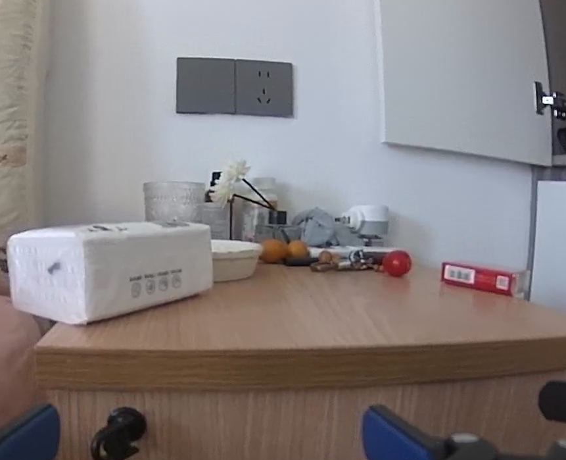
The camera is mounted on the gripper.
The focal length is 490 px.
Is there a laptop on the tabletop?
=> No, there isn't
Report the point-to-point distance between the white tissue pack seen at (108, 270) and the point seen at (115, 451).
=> 11.1 cm
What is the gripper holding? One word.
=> Nothing
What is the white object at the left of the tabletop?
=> A pack of tissues
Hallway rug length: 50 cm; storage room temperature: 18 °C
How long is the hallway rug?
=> 50 cm
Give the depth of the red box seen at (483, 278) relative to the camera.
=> 45.5 cm
